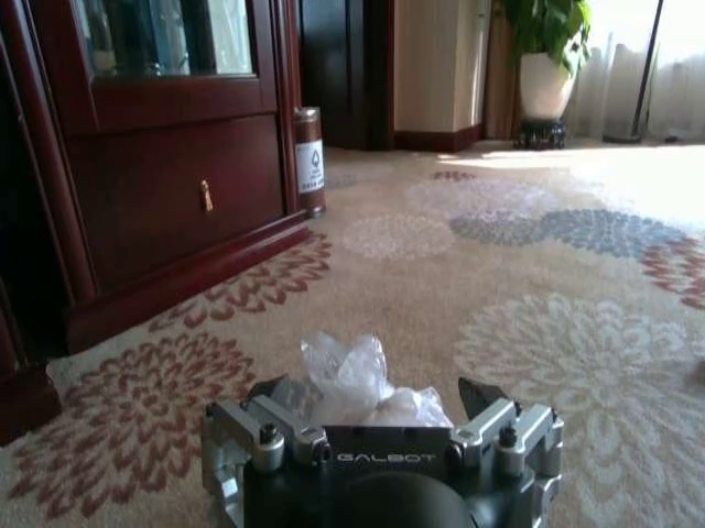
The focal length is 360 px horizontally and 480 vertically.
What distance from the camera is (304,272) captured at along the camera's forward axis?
2.804 feet

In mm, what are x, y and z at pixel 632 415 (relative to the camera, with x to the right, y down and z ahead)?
(353, 142, 452)

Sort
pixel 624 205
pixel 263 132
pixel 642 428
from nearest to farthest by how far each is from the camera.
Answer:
pixel 642 428, pixel 263 132, pixel 624 205

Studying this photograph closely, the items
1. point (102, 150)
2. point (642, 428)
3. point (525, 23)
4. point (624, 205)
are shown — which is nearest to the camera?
point (642, 428)

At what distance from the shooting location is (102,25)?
0.645m

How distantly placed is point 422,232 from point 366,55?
150.6 centimetres

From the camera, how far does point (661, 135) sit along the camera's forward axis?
2289mm

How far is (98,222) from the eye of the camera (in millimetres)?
650

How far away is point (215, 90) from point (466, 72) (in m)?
1.856

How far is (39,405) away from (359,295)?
0.520 meters

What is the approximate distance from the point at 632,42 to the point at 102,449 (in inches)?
120.47

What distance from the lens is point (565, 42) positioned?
1895 millimetres

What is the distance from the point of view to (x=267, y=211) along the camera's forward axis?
948mm

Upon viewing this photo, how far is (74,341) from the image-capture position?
0.621m

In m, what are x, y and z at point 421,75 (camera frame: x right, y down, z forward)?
(0.401, -0.885, 2.195)

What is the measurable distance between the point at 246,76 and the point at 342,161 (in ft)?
4.136

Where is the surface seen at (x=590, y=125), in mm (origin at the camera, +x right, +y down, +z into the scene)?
(1653, -746, 2500)

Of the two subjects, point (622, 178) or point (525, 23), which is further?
point (525, 23)

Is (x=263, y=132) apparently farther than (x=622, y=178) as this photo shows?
No

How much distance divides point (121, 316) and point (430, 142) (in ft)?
6.339

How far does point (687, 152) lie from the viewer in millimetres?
1871

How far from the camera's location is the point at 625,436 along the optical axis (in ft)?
1.401

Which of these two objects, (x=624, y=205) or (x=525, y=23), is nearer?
(x=624, y=205)
